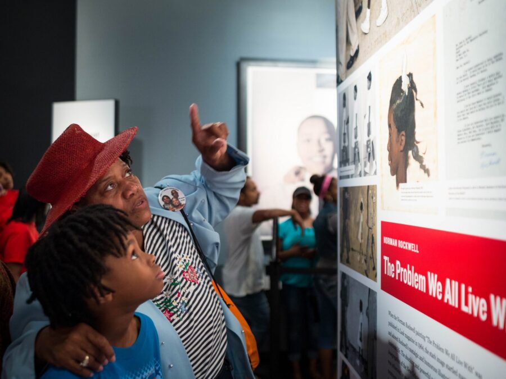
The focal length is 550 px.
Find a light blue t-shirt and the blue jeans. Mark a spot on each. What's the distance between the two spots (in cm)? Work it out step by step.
Light blue t-shirt: pixel (296, 261), depth ≈ 406.1 cm
Blue jeans: pixel (301, 320), depth ≈ 405.6 cm
Difference in the image plane ≈ 43.3 cm
Depth difference = 406.1 - 405.6 = 0.5 cm
Straight-line distance = √(difference in the image plane² + depth difference²) = √(43.3² + 0.5²) = 43.3 cm
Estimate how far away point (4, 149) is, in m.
4.471
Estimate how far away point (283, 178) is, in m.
4.590
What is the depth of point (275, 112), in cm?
456.4
